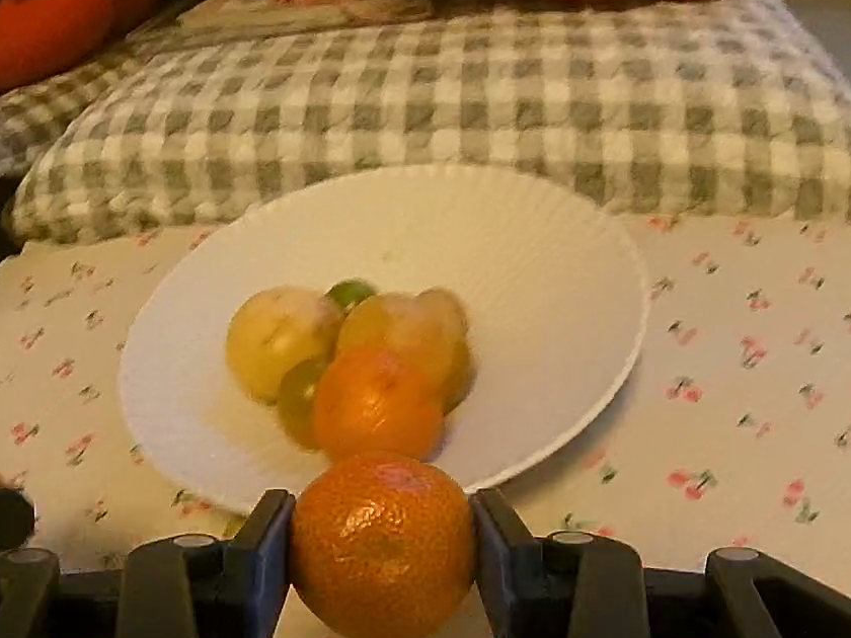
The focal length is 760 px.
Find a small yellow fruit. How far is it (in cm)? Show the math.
Location: (283, 327)
Edges: (233, 373), (326, 297)
Size in the image = sqrt((326 - 233)^2 + (373 - 297)^2) = 120 px
Physical size: about 4.7 cm
Depth = focal length * physical size / size in the image = 760 * 4.7 / 120 = 29.8 cm
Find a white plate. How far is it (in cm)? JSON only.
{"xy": [547, 277], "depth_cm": 31.2}
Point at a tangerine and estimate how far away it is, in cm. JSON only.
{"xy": [384, 538], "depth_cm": 11.8}
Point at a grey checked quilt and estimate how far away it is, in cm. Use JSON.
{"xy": [648, 108], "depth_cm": 37.1}
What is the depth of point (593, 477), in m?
0.263
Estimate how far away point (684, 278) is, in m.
0.333
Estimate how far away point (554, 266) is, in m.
0.311
